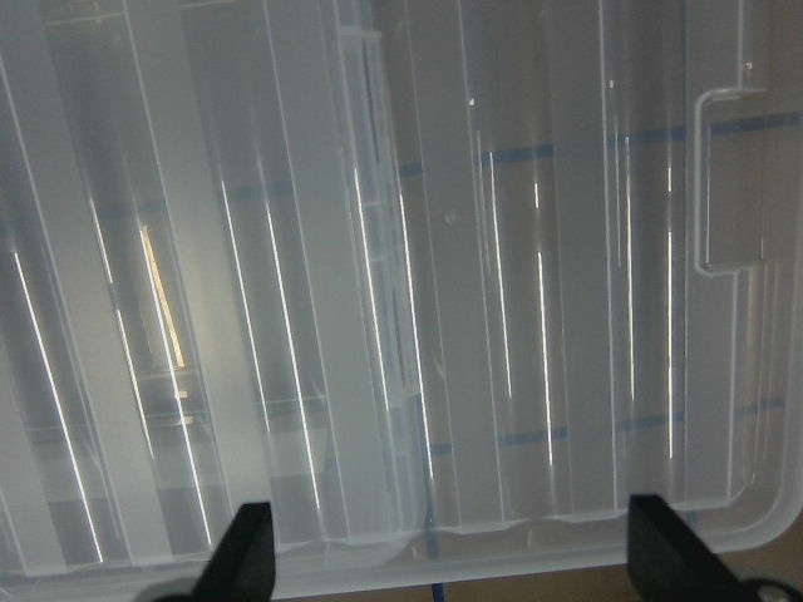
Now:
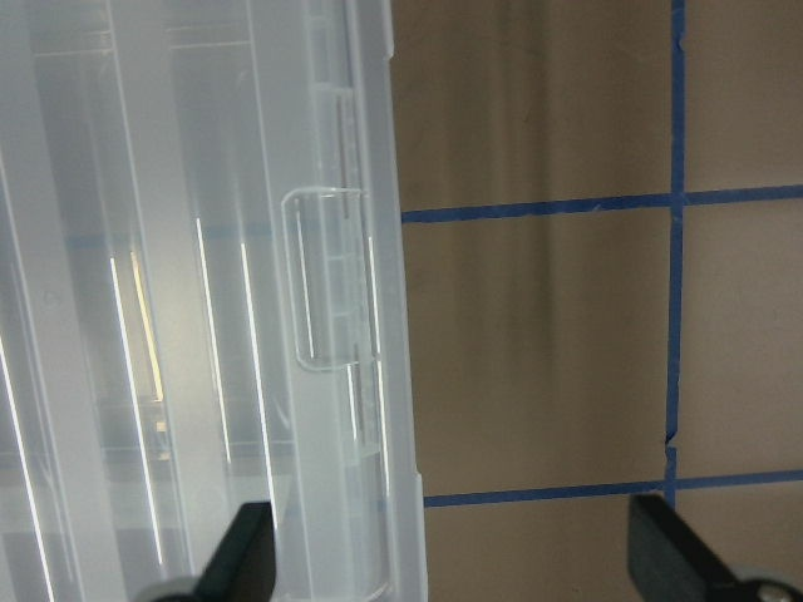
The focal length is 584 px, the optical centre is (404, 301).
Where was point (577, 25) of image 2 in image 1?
out of view
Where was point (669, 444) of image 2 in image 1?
hidden
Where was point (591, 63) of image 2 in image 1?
out of view
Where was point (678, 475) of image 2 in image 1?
hidden
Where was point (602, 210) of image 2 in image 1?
hidden
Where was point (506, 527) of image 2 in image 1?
hidden
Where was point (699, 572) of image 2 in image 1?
on the gripper
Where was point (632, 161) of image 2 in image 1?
hidden
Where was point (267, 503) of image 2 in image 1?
on the gripper
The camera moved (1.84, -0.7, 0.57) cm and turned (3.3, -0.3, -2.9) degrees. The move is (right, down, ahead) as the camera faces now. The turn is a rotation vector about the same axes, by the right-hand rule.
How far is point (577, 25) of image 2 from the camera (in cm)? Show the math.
In image 1: out of view, so can't triangulate
Estimated depth ≈ 42.9 cm
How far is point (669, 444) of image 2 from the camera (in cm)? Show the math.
In image 1: hidden, so can't triangulate
Estimated depth ≈ 49.6 cm
